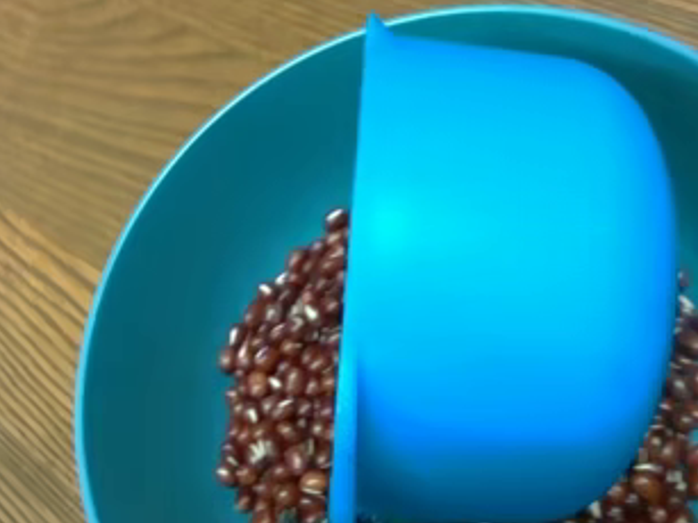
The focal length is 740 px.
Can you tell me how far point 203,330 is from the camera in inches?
8.25

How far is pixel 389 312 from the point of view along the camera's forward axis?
9.3cm

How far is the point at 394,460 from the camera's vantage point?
99mm

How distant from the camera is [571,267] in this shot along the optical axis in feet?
0.311

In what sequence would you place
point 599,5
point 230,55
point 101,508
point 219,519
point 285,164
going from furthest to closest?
point 230,55, point 599,5, point 285,164, point 219,519, point 101,508

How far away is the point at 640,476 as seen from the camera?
17.5 centimetres

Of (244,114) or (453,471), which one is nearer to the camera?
(453,471)

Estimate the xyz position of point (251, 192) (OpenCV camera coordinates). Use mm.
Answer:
(-28, -20, 211)

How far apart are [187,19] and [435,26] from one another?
0.708 ft

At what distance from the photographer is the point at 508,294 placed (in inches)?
3.70

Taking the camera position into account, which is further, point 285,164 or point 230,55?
point 230,55

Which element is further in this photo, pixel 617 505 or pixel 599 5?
pixel 599 5

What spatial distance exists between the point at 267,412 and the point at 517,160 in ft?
0.416

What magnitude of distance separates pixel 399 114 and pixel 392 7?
250mm

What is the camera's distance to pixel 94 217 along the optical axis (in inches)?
12.96

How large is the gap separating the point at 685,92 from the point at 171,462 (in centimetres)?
15.2

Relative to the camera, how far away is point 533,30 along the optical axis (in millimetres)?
178

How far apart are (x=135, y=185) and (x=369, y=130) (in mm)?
252

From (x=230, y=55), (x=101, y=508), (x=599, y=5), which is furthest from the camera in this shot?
(x=230, y=55)

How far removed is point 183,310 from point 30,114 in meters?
0.218

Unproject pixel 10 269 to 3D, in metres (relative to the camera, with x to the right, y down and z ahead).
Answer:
(-0.152, 0.004, 0.330)

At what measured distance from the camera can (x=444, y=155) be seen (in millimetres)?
98

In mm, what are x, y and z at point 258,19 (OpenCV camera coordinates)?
(-43, -114, 353)
